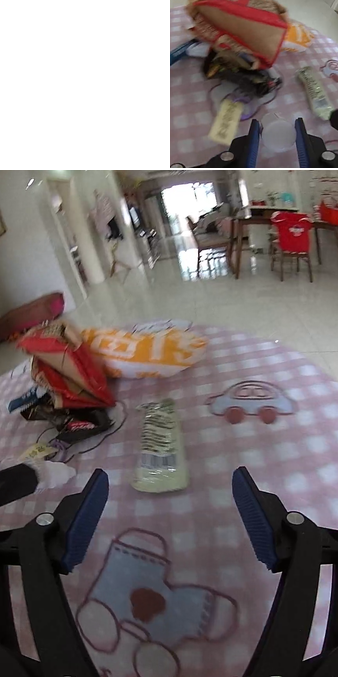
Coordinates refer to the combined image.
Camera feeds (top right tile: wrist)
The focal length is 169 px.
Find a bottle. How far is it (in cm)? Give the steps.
Pixel: (277, 135)
Edges: (262, 133), (295, 131)
Size in pixels = √((295 - 262)² + (133 - 131)²) = 33 px
Physical size ≈ 2.2 cm
Distance from the camera = focal length × physical size / size in pixels = 169 × 2.2 / 33 = 11.3 cm
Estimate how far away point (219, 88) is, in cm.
16.9
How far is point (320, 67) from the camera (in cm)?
24.6
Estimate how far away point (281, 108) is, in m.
0.179
